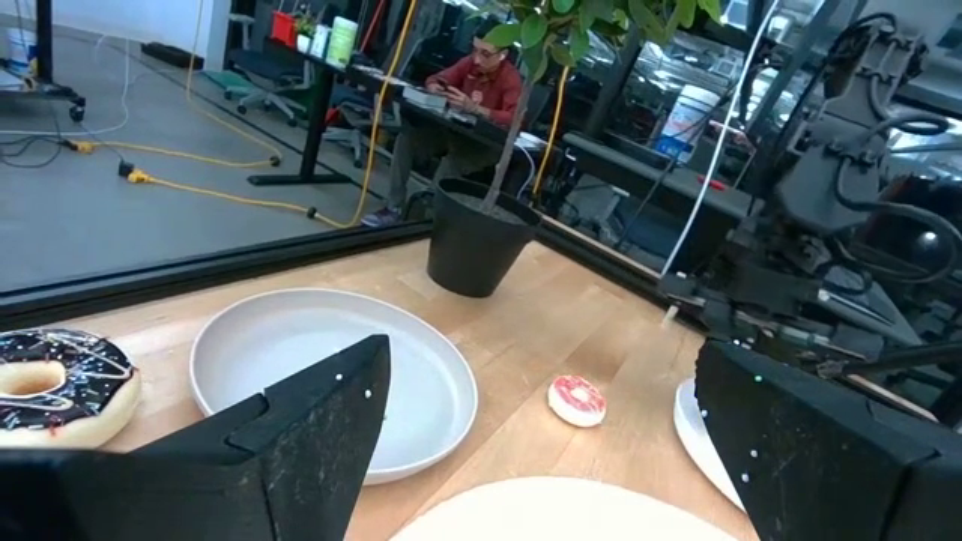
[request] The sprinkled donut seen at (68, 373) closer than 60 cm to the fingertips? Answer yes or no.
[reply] yes
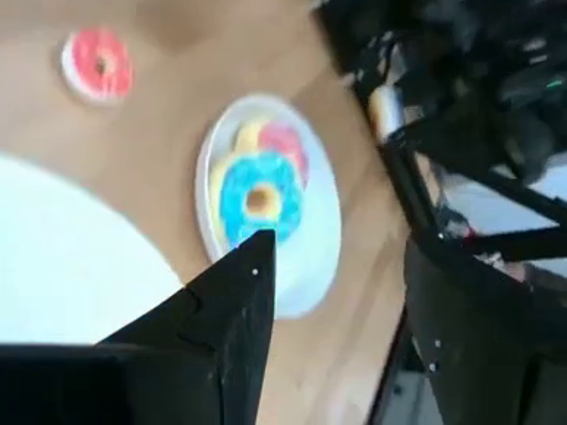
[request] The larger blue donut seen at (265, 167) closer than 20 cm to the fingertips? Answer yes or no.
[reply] no
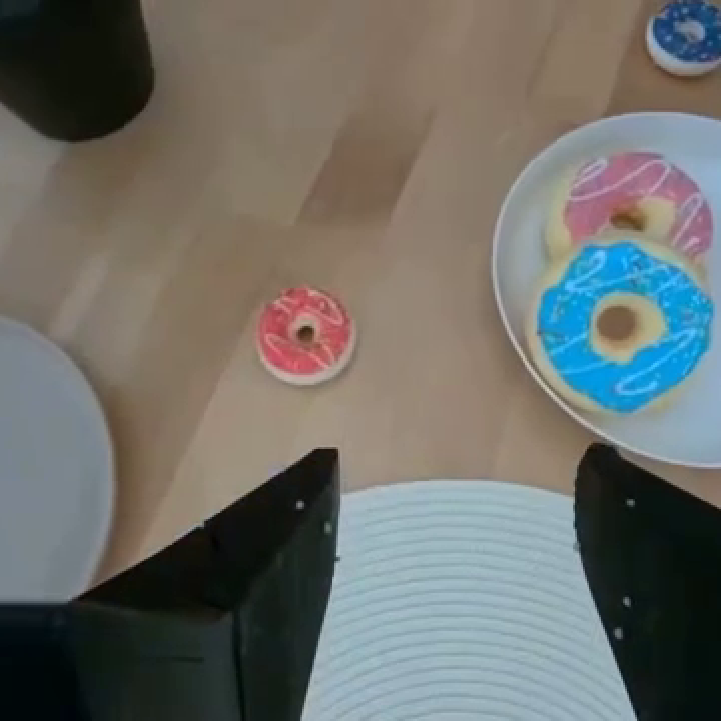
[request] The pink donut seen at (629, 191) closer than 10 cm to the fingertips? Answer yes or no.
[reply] no
